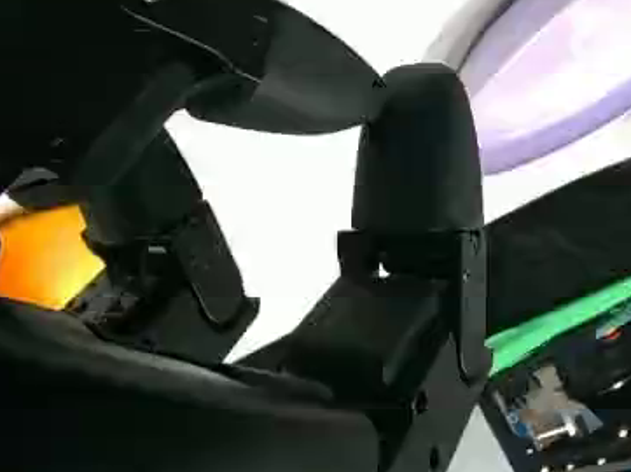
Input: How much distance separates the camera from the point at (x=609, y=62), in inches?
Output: 14.0in
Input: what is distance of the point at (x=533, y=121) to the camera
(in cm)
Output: 37.9cm
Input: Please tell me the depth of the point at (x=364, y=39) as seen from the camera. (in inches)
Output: 9.5in
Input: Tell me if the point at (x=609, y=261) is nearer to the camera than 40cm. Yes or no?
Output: no
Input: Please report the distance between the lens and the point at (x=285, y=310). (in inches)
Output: 21.8in
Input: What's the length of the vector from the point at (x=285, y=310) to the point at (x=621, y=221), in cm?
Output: 63.1cm
